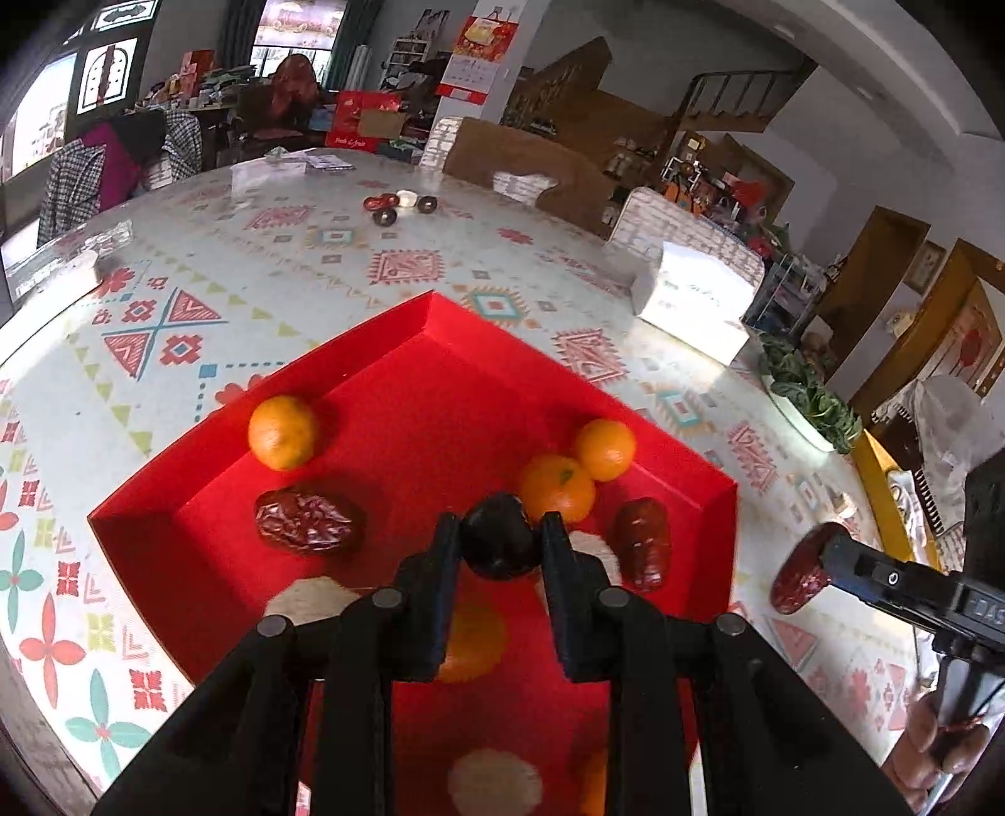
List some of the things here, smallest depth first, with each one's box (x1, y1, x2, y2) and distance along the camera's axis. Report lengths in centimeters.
- small orange fruit: [437, 599, 506, 683]; 11.2 cm
- small orange fruit: [248, 395, 318, 471]; 13.9 cm
- small orange fruit: [518, 454, 595, 523]; 16.8 cm
- small orange fruit: [574, 419, 636, 482]; 19.3 cm
- red box tray: [89, 293, 736, 816]; 21.2 cm
- white tissue box: [631, 242, 755, 365]; 37.8 cm
- green leafy vegetable: [760, 335, 862, 454]; 40.3 cm
- brown chair: [443, 118, 616, 236]; 75.1 cm
- red cardboard box: [325, 91, 400, 153]; 189.4 cm

